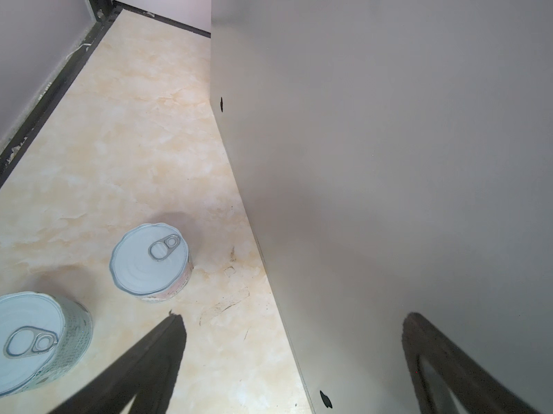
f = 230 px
the floor can at (151, 261) to the point at (137, 378) dist:
20.5cm
depth reading for the floor can at (151, 261):
25.9cm
the point at (159, 243) camera depth:
26.8cm
the point at (277, 288) distance from the point at (166, 235):
15.0cm
